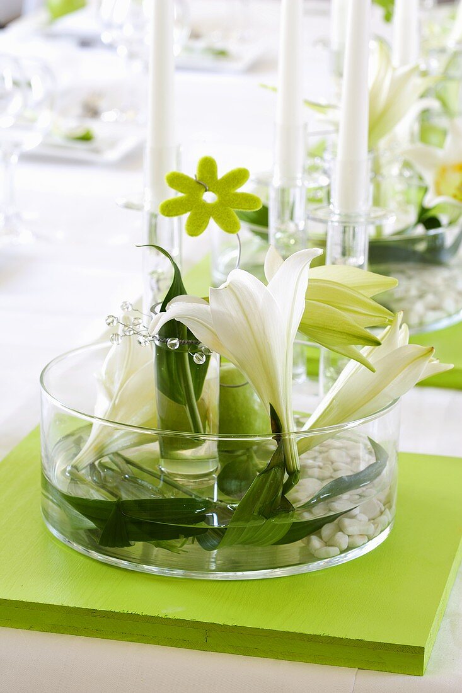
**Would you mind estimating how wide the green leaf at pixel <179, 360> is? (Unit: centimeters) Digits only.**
3.7

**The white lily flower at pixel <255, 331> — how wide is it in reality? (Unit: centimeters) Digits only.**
10.0

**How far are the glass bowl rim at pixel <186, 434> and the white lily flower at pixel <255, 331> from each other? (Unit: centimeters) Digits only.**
8.6

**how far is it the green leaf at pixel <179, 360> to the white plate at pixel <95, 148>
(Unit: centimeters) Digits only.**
123.1

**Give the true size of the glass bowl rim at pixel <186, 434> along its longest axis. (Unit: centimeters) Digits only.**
24.1

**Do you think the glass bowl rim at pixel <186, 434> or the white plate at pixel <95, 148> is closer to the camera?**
glass bowl rim

